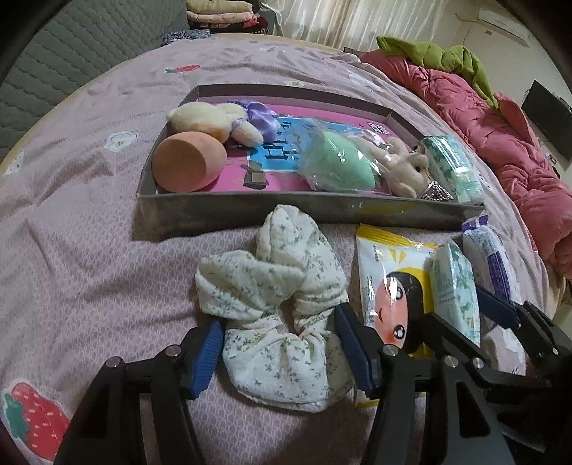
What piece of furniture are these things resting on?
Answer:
Bed
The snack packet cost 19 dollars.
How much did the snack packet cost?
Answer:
The snack packet cost 19 dollars.
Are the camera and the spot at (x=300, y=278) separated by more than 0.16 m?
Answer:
No
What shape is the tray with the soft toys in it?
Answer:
Rectangular with rounded corners
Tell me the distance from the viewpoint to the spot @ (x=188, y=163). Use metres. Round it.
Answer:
Roughly 0.11 m
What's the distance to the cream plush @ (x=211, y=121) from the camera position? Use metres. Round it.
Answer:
Roughly 0.13 m
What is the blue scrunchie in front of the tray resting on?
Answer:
It's cream, not blue, and rests on the bedsheet.
